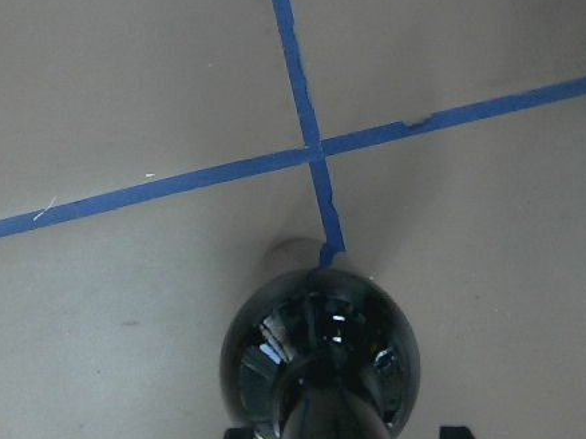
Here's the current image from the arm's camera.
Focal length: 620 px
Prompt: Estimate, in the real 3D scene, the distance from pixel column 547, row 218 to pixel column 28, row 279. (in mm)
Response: 310 millimeters

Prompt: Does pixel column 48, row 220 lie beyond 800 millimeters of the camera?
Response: nope

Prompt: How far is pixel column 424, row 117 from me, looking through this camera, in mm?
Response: 362 millimeters

